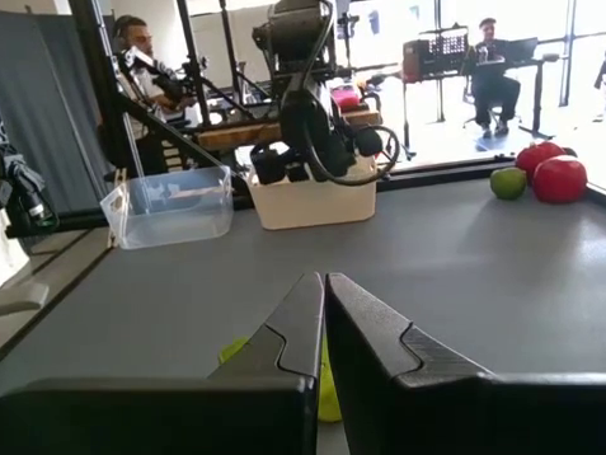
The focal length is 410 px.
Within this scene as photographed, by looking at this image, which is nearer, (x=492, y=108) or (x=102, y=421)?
(x=102, y=421)

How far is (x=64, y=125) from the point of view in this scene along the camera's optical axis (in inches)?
87.53

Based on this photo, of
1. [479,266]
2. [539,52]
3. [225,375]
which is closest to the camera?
[225,375]

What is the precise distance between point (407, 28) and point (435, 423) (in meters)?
3.388

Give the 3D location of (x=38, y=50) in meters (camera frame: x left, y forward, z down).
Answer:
(1.394, 2.121, -0.934)

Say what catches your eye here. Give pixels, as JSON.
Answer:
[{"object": "clear tub", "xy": [169, 206]}]

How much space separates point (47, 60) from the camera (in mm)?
2154

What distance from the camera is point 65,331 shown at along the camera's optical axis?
1.539 ft

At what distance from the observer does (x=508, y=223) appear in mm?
544

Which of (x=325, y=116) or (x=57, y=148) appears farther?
(x=57, y=148)

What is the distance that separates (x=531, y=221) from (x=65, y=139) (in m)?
2.357

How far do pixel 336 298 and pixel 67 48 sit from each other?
109.49 inches

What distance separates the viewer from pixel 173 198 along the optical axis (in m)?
0.730

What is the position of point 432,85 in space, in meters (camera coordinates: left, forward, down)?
(-0.982, 3.129, -1.076)

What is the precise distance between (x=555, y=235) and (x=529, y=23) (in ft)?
11.037

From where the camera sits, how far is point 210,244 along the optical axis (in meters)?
0.634

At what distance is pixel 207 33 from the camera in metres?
2.554

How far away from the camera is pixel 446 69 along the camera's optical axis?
2.957 metres
